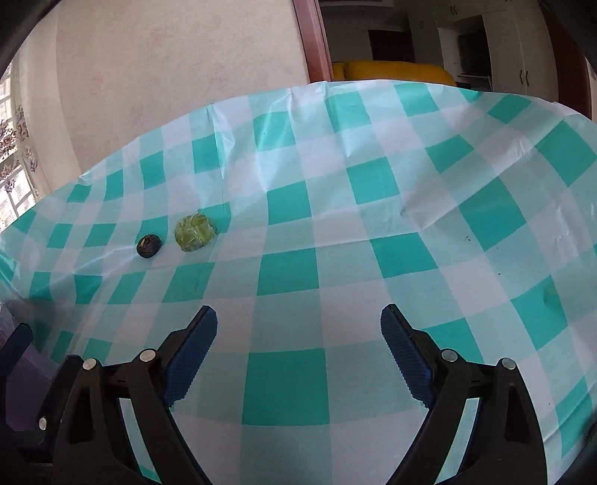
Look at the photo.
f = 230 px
The distance between the camera and the spot at pixel (377, 98) comes out to 27 cm.
The Euclidean distance from the spot at pixel (149, 232) to the spot at pixel (171, 321) measures 20 cm.
From the spot at pixel (351, 171) to the spot at pixel (377, 98) it is 12 cm.
The distance from the camera to the spot at pixel (149, 222) is 33 cm.
Along the camera's viewing axis, the spot at pixel (125, 285) is 25 cm out.
Judging by eye, the spot at pixel (329, 169) is 29 cm from the camera.
The spot at pixel (149, 232) sits 32 cm from the camera.
